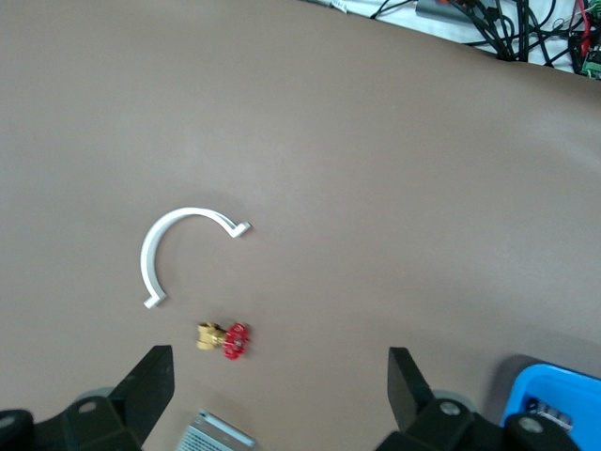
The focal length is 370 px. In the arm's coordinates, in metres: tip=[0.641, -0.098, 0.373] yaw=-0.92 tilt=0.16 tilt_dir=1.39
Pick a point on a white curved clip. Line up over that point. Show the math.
White curved clip: pixel (167, 220)
Going straight down, the gripper lands at: (324, 278)
Error right in the image ≈ -0.235 m
Error up in the image ≈ 0.091 m
Image right, in the arm's axes = (cos(yaw), sin(yaw)) = (cos(-0.92), sin(-0.92)) = (0.606, -0.796)
Image up, in the arm's axes = (-sin(yaw), cos(yaw)) = (0.796, 0.606)
Move = error right × image right + error up × image up = -0.235 × (0.606, -0.796) + 0.091 × (0.796, 0.606) = (-0.070, 0.242) m
Goal = tip + move = (0.641, -0.098) + (-0.070, 0.242) = (0.571, 0.144) m
Length of the move = √((-0.070)² + 0.242²) = 0.252 m
Lined up before the move (within 0.02 m)? 0.252 ≥ 0.02, so no
